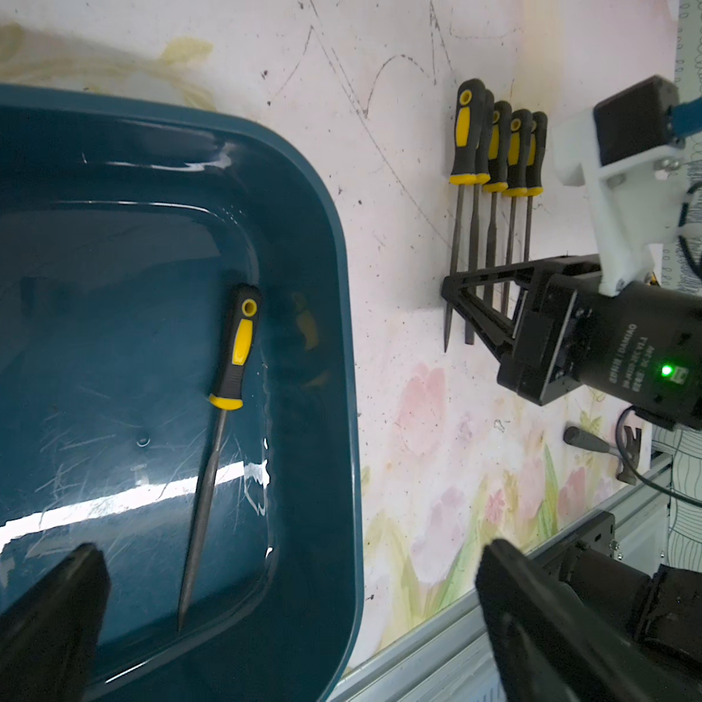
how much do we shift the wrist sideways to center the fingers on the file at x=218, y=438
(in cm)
left: 4.0cm
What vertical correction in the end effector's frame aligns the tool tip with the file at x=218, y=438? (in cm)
down: 4.9cm
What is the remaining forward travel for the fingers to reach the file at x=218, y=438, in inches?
~4.0in
